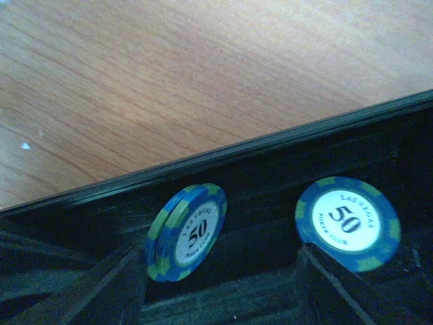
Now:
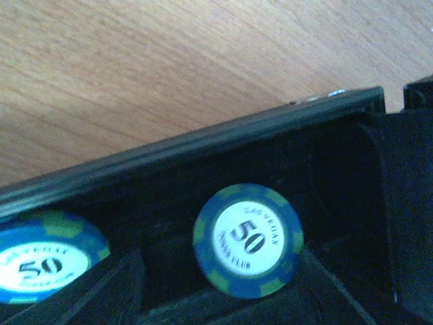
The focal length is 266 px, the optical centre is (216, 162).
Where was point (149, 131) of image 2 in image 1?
[251, 131]
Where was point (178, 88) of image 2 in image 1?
[275, 97]
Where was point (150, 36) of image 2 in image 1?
[255, 59]
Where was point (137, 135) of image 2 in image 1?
[242, 135]
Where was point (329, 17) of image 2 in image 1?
[406, 32]
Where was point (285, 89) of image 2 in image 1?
[367, 95]
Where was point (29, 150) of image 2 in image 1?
[163, 146]
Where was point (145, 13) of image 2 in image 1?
[251, 42]
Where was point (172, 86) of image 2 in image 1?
[270, 96]
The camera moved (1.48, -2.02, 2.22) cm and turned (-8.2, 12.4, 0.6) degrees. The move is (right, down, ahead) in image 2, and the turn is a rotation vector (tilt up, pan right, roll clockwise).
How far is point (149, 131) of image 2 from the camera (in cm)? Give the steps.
In image 1: (251, 131)
Lens distortion: small
Without the rotation = (251, 131) rotated by (8.2, -12.4, -0.6) degrees = (193, 92)
Shift in x = 193 - 149 = 44 px
Pixels from centre = 193 - 216 = -23 px
Depth = (focal length · move right - pixels from centre · move ahead) / shift = (266 · 1.48 - (-23) · 2.22) / 44 = (393.68 - (-51.06)) / 44 = 444.74 / 44 = 10.1 cm
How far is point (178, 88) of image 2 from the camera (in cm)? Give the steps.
In image 1: (275, 97)
Lens distortion: small
Without the rotation = (275, 97) rotated by (8.2, -12.4, -0.6) degrees = (217, 57)
Shift in x = 217 - 178 = 39 px
Pixels from centre = 217 - 216 = 1 px
Depth = (focal length · move right - pixels from centre · move ahead) / shift = (266 · 1.48 - 1 · 2.22) / 39 = (393.68 - 2.22) / 39 = 391.46 / 39 = 10.0 cm
